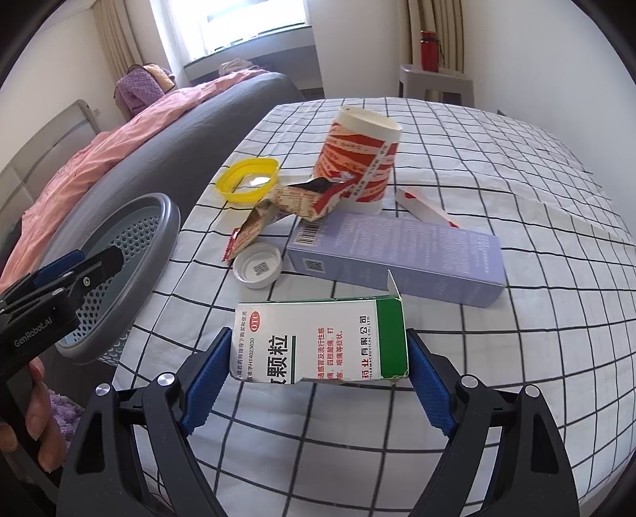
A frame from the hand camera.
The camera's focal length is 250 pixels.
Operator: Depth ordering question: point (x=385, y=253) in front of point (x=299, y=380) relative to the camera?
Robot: No.
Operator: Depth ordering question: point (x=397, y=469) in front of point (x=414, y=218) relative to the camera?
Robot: Yes.
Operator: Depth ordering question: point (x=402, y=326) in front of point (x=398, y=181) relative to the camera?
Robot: Yes.
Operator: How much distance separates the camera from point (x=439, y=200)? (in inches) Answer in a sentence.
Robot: It's roughly 8.4 in from the lens.
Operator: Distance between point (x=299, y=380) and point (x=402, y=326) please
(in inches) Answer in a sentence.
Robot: It comes to 1.9 in.
